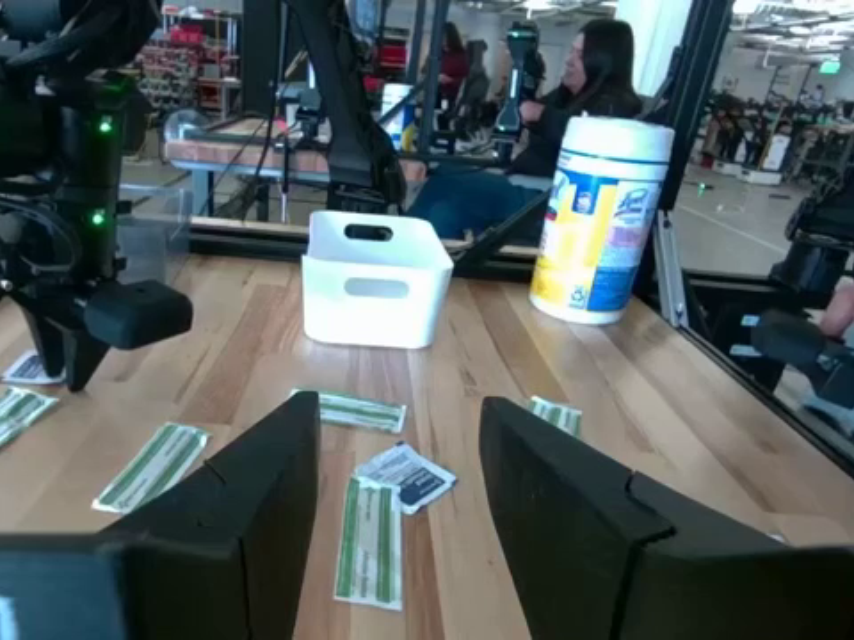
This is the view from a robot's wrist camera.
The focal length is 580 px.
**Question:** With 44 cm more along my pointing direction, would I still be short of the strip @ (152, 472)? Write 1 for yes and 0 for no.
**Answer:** 0

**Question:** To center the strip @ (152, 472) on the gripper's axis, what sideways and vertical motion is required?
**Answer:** 14.0 cm to the left, then 15.2 cm down

